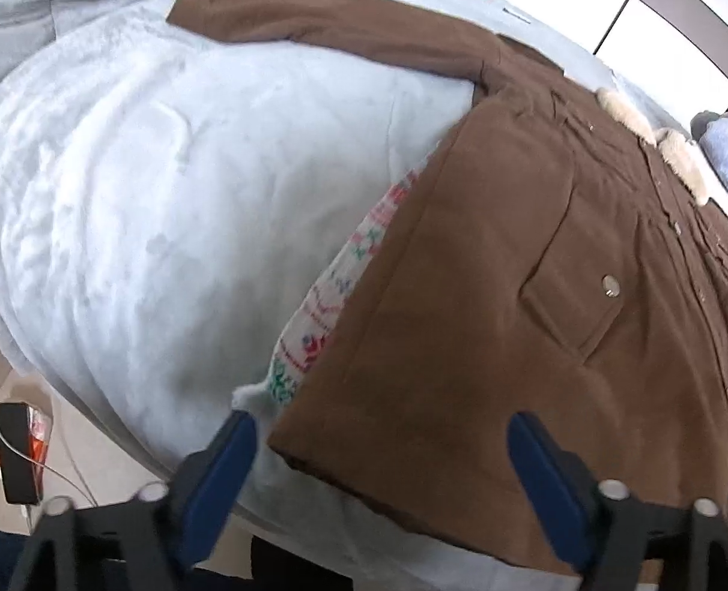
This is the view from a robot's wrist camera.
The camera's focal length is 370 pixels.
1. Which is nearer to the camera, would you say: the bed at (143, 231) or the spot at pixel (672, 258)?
The bed at (143, 231)
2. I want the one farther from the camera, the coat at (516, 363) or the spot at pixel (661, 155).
The spot at pixel (661, 155)
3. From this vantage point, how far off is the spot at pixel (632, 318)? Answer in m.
About 0.180m
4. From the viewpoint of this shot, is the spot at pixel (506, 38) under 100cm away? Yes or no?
Yes
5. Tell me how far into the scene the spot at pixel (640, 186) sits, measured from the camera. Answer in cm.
About 30.8cm
